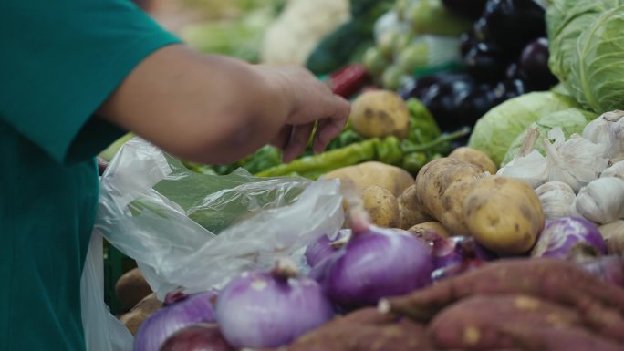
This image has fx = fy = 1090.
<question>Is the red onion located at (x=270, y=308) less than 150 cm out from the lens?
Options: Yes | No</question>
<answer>Yes</answer>
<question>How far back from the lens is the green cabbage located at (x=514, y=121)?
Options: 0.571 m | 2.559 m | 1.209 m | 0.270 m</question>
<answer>1.209 m</answer>
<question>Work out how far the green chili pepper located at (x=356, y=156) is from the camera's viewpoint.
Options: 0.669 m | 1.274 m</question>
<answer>1.274 m</answer>
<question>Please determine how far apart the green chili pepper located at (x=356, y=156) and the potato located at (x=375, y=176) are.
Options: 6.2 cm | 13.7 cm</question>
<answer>13.7 cm</answer>
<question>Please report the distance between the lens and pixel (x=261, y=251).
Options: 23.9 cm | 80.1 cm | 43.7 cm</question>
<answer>80.1 cm</answer>
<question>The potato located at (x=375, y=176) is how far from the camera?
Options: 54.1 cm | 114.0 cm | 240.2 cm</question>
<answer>114.0 cm</answer>
